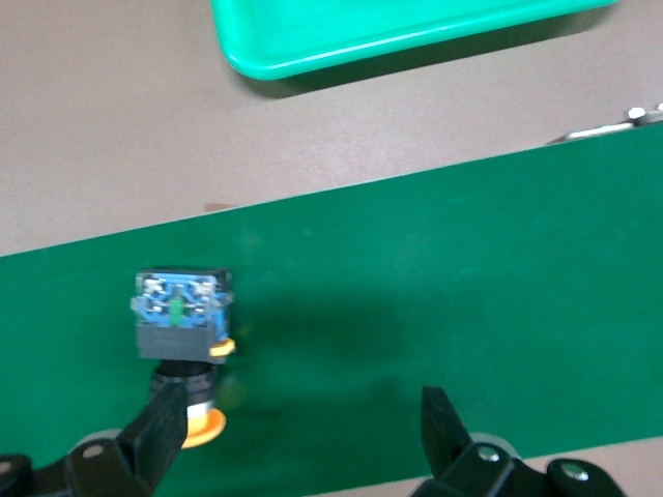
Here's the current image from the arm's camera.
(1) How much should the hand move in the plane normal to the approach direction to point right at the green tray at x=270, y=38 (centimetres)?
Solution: It's 2.9 centimeters left and 18.6 centimeters up in the gripper's frame.
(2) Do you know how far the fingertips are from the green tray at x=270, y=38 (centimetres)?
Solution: It measures 22.3 centimeters.
